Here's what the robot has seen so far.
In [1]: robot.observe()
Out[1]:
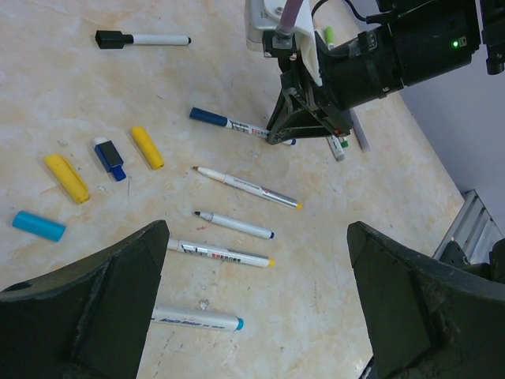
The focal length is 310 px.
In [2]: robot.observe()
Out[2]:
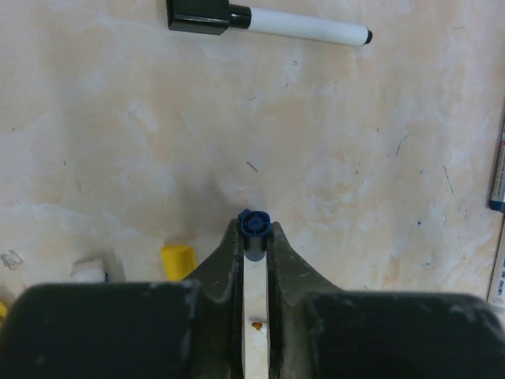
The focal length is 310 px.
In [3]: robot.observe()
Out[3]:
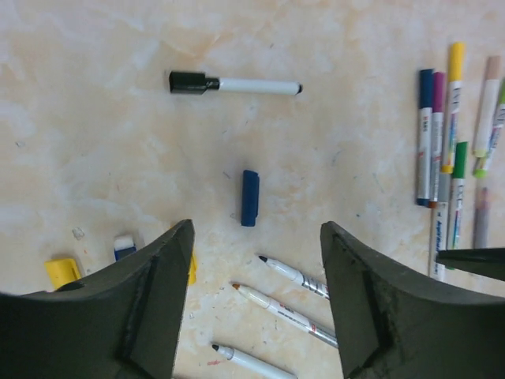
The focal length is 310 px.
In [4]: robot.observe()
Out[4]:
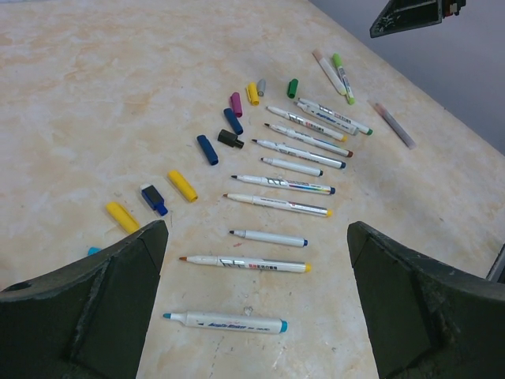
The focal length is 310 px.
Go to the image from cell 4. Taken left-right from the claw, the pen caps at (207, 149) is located 6.3 centimetres to the left.
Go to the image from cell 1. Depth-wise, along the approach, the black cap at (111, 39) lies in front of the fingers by 21.6 centimetres.
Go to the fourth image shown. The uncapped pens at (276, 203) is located 21.2 centimetres from the end effector's fingertips.
